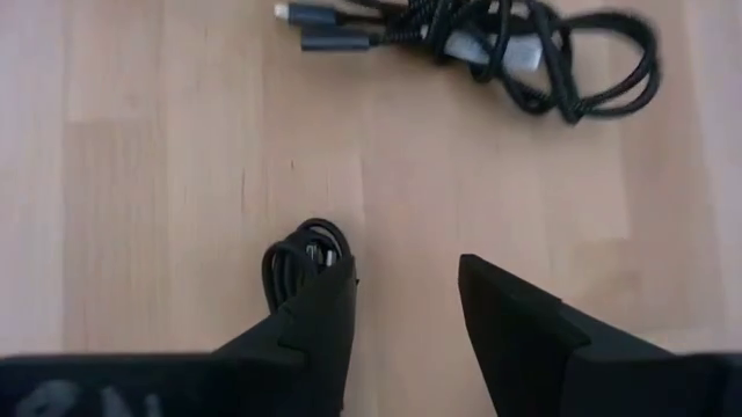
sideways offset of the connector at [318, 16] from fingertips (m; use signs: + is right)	-0.04
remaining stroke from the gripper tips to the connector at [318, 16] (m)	0.11
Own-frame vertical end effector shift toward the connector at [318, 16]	up
